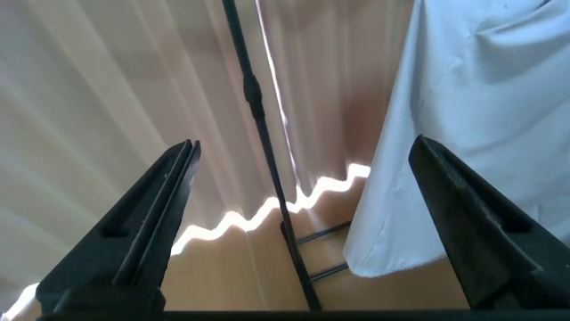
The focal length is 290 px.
The point at (279, 254) — depth?
=> 114.0 centimeters
I need to know: is the point at (191, 223) over 80 centimeters from the camera?
=> Yes
Pick the farther one: the point at (220, 85) or the point at (476, 85).
=> The point at (220, 85)
